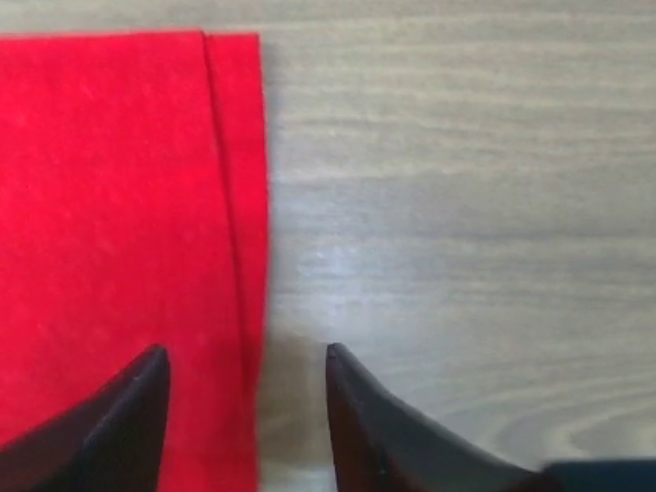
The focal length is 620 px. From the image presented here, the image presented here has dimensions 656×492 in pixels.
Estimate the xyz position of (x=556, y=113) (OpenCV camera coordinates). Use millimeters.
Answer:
(69, -40, 197)

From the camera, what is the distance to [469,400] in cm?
18.6

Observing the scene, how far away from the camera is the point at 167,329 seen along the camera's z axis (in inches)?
6.81

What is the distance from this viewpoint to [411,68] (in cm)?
19.2

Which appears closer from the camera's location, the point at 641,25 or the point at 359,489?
the point at 359,489

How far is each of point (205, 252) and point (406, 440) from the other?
103mm

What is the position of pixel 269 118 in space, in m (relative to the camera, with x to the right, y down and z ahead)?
(-0.018, -0.038, 0.185)

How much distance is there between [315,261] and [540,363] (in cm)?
7.4

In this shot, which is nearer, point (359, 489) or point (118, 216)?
point (359, 489)

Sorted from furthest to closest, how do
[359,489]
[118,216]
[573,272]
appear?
[573,272] → [118,216] → [359,489]

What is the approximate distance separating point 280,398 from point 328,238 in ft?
0.16

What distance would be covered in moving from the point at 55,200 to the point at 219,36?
0.07m

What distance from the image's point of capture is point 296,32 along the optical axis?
18.8 centimetres

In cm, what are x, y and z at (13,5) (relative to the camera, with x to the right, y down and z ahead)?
(-9.3, -7.1, 17.7)

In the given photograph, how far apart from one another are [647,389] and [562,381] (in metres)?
0.03

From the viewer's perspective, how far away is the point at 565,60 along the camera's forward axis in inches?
7.82

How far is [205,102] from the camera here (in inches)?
7.02

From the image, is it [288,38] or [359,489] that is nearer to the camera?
[359,489]

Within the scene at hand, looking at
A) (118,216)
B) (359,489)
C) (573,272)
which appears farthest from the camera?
(573,272)

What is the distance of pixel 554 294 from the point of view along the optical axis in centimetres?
19.3

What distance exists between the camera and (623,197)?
198 millimetres

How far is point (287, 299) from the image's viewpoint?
181mm
